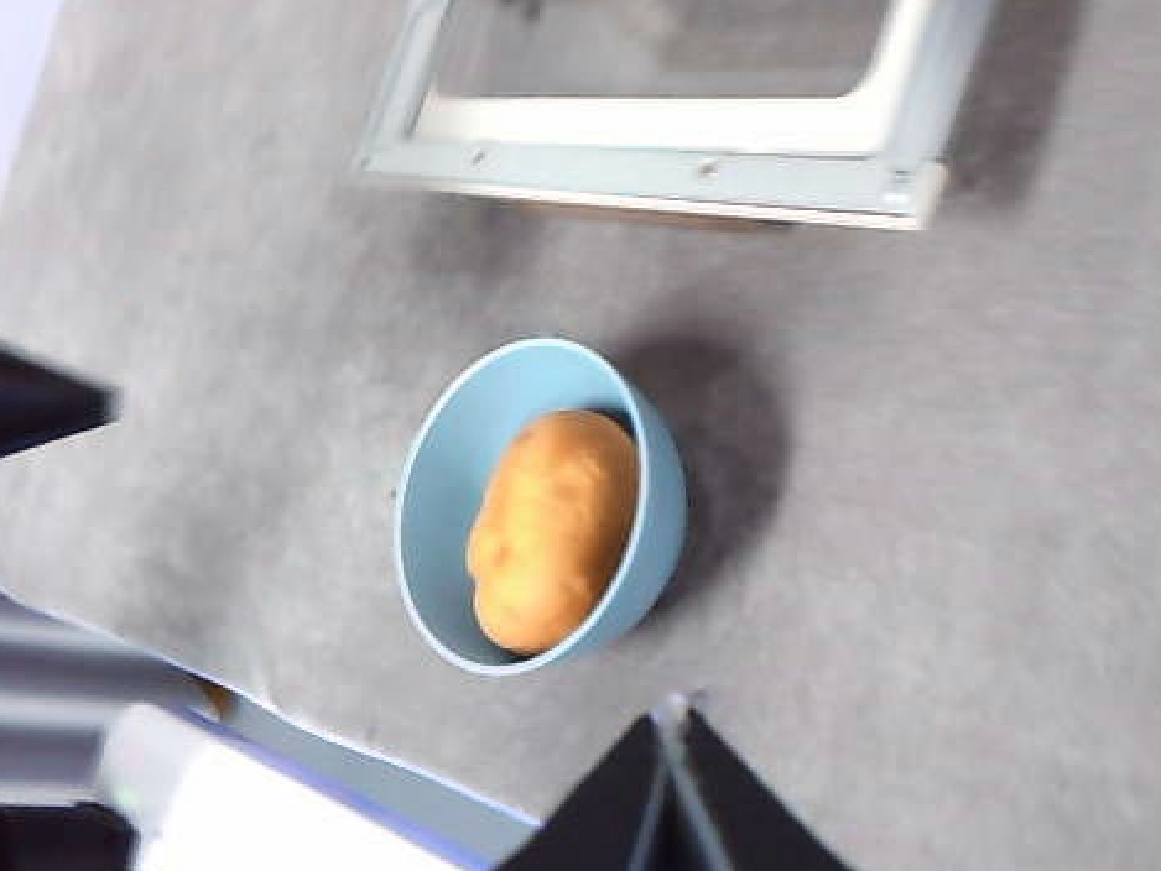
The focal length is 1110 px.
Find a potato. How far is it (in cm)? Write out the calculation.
Pixel: (550, 528)
Edges: (506, 646), (595, 415)
Span in pixels = √((595 − 506)² + (646 − 415)²) = 248 px
Physical span ≈ 8.8 cm
Distance = focal length × physical span ÷ span in pixels = 1110 × 8.8 ÷ 248 = 39.4 cm
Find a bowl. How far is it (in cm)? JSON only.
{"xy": [535, 377], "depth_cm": 42.0}
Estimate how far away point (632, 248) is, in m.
0.464
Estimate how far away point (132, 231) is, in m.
0.716
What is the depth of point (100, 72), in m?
0.791
